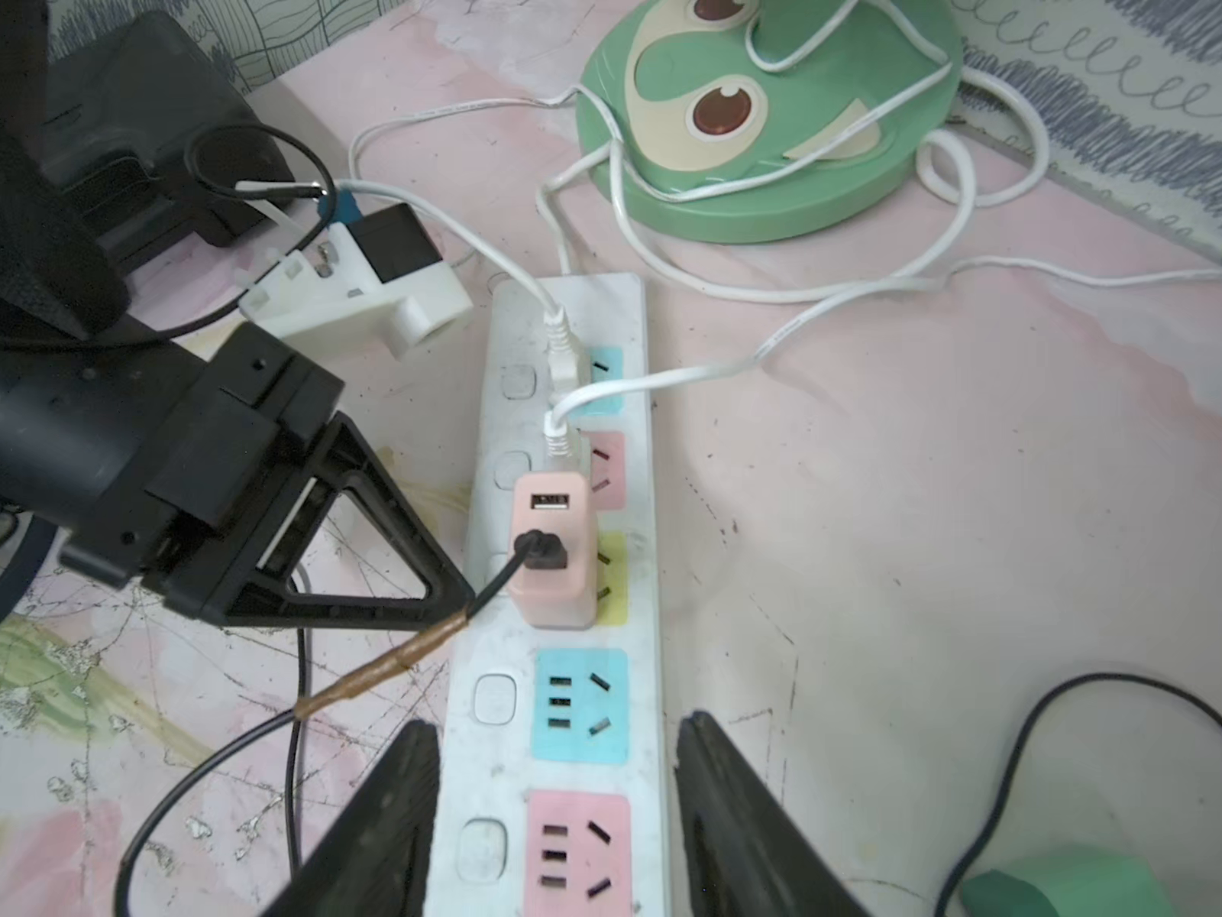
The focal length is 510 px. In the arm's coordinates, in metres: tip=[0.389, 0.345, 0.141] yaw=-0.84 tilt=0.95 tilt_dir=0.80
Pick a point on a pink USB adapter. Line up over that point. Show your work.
Pink USB adapter: at (559, 598)
Spot straight below the gripper: (580, 745)
Error right in the picture ≈ -0.003 m
Error up in the picture ≈ 0.037 m
Picture right, in the arm's axes = (cos(yaw), sin(yaw)) = (cos(-0.84), sin(-0.84)) = (0.667, -0.745)
Picture up, in the arm's axes = (-sin(yaw), cos(yaw)) = (0.745, 0.667)
Move = error right × picture right + error up × picture up = -0.003 × (0.667, -0.745) + 0.037 × (0.745, 0.667) = (0.026, 0.027) m
New position = tip + move = (0.389, 0.345) + (0.026, 0.027) = (0.415, 0.372) m
Distance to move = √(0.026² + 0.027²) = 0.037 m
Lined up before the move (within 0.02 m)? 0.037 ≥ 0.02, so no
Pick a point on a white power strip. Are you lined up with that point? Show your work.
White power strip: at (490, 741)
Spot straight below the gripper: (580, 745)
Error right in the picture ≈ -0.031 m
Error up in the picture ≈ 0.001 m
Picture right, in the arm's axes = (cos(yaw), sin(yaw)) = (cos(-0.84), sin(-0.84)) = (0.667, -0.745)
Picture up, in the arm's axes = (-sin(yaw), cos(yaw)) = (0.745, 0.667)
Move = error right × picture right + error up × picture up = -0.031 × (0.667, -0.745) + 0.001 × (0.745, 0.667) = (-0.020, 0.024) m
New position = tip + move = (0.389, 0.345) + (-0.020, 0.024) = (0.369, 0.369) m
Distance to move = √((-0.020)² + 0.024²) = 0.031 m
Lined up (within 0.02 m)? 0.031 ≥ 0.02, so no
